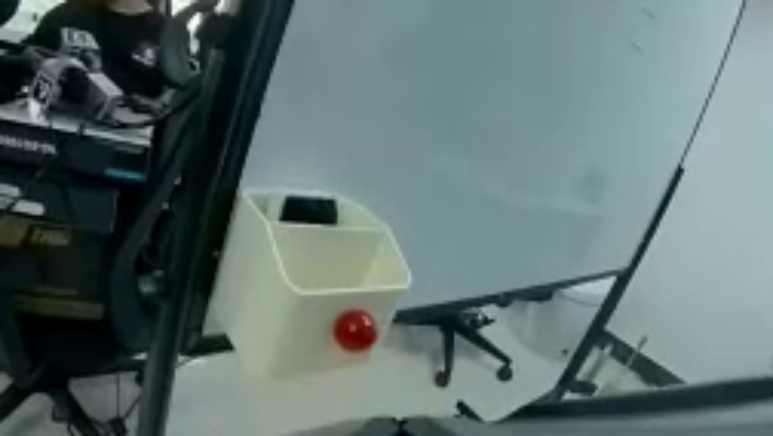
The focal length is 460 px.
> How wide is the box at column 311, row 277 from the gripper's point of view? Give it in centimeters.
13.3cm
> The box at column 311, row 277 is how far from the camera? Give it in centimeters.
35.7cm
